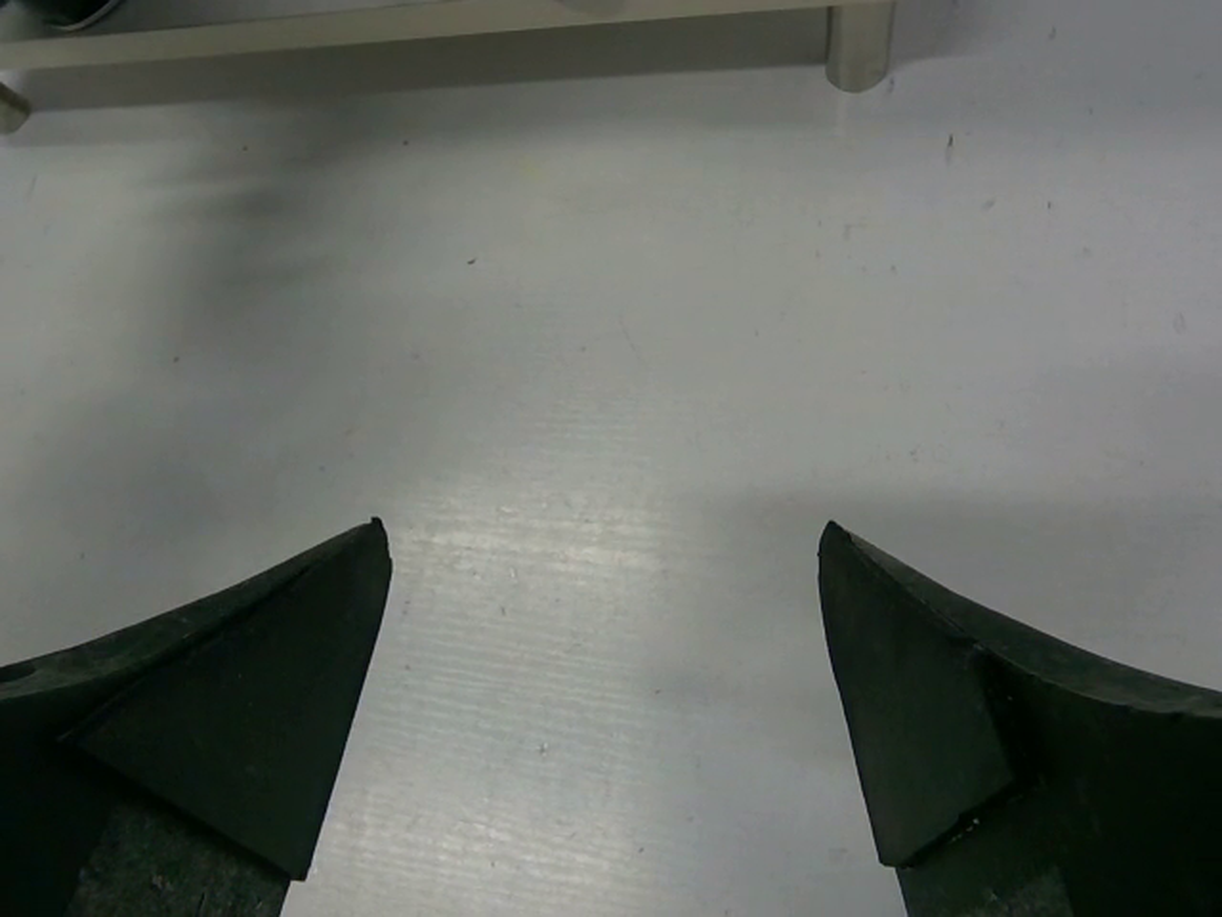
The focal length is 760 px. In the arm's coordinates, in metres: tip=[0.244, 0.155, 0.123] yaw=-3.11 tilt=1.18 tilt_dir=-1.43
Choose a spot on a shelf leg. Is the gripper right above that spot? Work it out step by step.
Shelf leg: pixel (860, 48)
Going straight down, the gripper lands at: (702, 605)
Offset right in the picture ≈ 0.068 m
Offset up in the picture ≈ 0.200 m
Picture right, in the arm's axes = (cos(yaw), sin(yaw)) = (cos(-3.11), sin(-3.11)) = (-1.000, -0.032)
Picture up, in the arm's axes = (-sin(yaw), cos(yaw)) = (0.032, -1.000)
Move = offset right × picture right + offset up × picture up = 0.068 × (-1.000, -0.032) + 0.200 × (0.032, -1.000) = (-0.062, -0.202) m
New position = tip + move = (0.244, 0.155) + (-0.062, -0.202) = (0.182, -0.047) m
Distance to move = √((-0.062)² + (-0.202)²) = 0.211 m
Lined up (within 0.02 m)? 0.211 ≥ 0.02, so no
